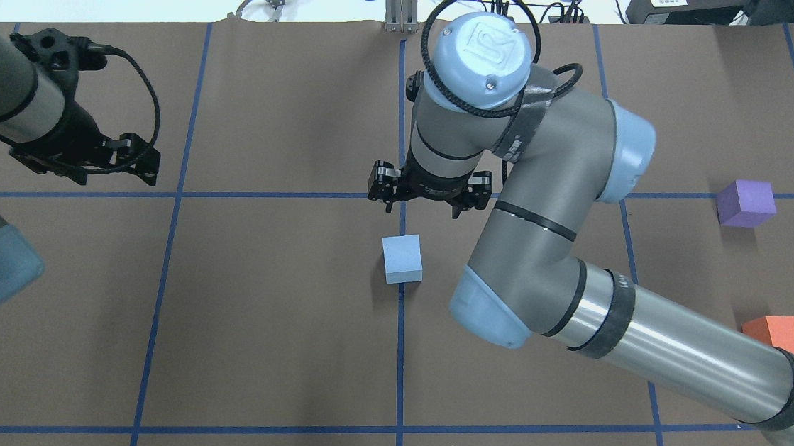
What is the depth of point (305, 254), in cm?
85.7
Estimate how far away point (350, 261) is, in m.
0.852
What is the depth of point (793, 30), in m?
1.041
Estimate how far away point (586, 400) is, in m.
0.777
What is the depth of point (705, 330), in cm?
42.8
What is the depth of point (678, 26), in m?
1.046
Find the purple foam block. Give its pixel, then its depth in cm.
(746, 204), 83.4 cm
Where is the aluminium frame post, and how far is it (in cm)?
(401, 15), 99.2 cm
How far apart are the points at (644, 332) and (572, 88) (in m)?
0.208
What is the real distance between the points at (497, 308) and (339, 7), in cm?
104.9
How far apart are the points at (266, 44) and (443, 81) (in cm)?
78.0
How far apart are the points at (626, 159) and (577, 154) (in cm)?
3.8
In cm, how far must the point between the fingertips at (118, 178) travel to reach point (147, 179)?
5.5
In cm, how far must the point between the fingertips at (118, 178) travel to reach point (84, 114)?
14.2
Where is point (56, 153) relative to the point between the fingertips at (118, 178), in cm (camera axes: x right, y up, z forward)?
2.1, 0.3, -14.4
